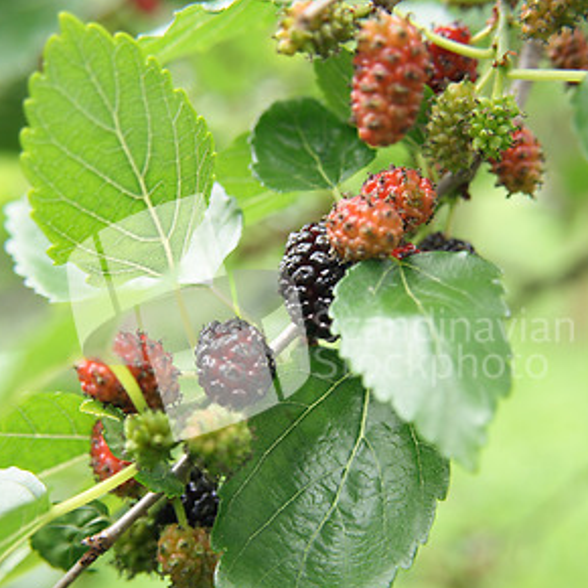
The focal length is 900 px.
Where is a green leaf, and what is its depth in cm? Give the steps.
Position in the image: (114, 157)
Endpoints: (71, 17), (142, 276)
Apparent span = sqrt((142 - 71)^2 + (276 - 17)^2) = 269 px
True span ≈ 5.5 cm
Depth = focal length * true span / apparent span = 900 * 5.5 / 269 = 18.4 cm
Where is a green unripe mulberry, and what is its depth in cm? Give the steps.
Position in the image: (453, 128)
Endpoints: (449, 171), (457, 84)
Apparent span = sqrt((457 - 449)^2 + (171 - 84)^2) = 87 px
True span ≈ 2.0 cm
Depth = focal length * true span / apparent span = 900 * 2.0 / 87 = 20.7 cm
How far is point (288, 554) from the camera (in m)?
0.200
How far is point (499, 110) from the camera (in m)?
0.198
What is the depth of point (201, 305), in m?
0.212
